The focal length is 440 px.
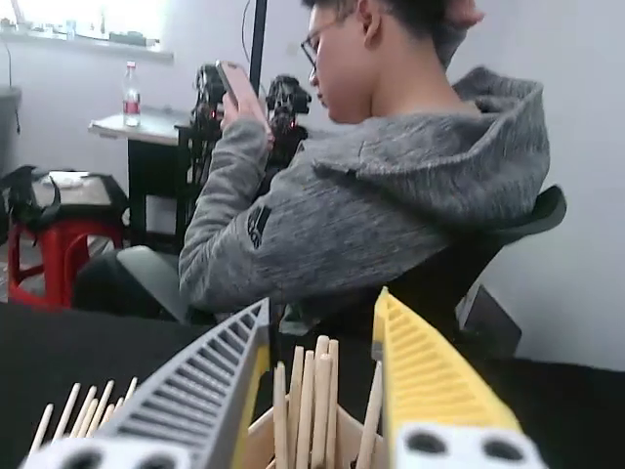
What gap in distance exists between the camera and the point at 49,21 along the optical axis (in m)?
1.835

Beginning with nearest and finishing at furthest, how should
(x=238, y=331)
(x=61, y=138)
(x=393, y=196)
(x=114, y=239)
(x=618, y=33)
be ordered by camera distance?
(x=238, y=331) → (x=393, y=196) → (x=618, y=33) → (x=114, y=239) → (x=61, y=138)

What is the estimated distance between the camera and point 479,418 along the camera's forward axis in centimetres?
8.1

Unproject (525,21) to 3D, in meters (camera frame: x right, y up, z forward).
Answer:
(0.715, 0.664, 1.421)

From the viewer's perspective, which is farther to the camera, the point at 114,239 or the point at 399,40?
the point at 114,239

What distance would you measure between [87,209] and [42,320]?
1.005 metres

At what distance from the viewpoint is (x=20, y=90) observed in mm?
1858

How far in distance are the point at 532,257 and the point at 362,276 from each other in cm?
107.0

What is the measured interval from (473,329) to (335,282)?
132.1 centimetres

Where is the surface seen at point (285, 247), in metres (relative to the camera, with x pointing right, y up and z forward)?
(-0.018, -0.021, 0.502)

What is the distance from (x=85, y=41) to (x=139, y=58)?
0.698 ft

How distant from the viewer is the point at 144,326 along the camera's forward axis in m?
0.505

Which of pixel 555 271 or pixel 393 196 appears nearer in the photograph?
pixel 393 196

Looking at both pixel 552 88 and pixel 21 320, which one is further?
pixel 552 88

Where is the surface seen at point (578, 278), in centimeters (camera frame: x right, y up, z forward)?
(72.8, -13.1, 117.2)

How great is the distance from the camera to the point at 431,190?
1.461 ft

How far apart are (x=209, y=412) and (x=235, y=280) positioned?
0.461 m

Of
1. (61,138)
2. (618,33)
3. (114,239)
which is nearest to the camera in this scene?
(618,33)

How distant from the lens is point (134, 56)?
1839 millimetres

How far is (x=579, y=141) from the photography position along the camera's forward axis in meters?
1.189

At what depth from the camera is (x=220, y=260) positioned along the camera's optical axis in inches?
21.75

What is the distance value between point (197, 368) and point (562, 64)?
1.474 metres

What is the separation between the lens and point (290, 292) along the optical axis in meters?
0.523
